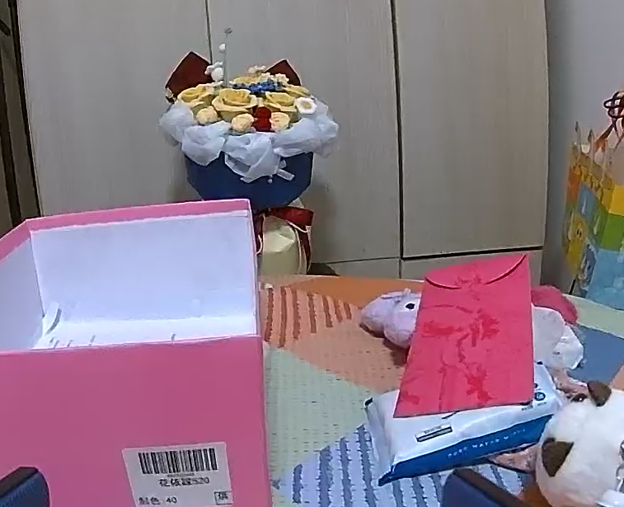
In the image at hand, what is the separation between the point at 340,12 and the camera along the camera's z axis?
3.647ft

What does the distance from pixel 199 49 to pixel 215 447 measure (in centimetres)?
94.8

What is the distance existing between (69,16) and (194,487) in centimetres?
100.0

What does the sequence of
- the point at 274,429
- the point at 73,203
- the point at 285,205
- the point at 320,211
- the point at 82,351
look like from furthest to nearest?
the point at 320,211
the point at 73,203
the point at 285,205
the point at 274,429
the point at 82,351

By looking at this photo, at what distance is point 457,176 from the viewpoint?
1.24m

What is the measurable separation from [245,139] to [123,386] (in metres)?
0.65

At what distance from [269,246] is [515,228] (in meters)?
0.60

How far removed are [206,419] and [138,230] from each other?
0.955 feet

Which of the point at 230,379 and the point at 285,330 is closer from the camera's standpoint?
the point at 230,379

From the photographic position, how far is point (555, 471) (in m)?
0.28

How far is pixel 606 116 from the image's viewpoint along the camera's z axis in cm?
105.9

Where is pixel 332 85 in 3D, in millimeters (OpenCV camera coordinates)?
(44, -321, 1148)

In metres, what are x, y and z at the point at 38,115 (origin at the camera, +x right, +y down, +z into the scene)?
(-0.499, -0.269, 1.051)

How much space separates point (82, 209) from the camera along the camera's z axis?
1.11 metres

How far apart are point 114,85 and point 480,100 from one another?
0.71 meters

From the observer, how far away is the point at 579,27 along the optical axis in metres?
1.12

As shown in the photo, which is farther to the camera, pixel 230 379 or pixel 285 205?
pixel 285 205

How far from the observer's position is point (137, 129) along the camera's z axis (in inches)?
43.23

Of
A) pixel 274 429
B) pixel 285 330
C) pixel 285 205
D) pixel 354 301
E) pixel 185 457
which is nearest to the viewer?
pixel 185 457

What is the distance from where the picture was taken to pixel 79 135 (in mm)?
1077

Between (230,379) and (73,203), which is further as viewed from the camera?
(73,203)

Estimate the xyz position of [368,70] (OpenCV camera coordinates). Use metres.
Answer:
(0.112, -0.353, 1.152)

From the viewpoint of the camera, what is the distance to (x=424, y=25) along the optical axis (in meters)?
1.15
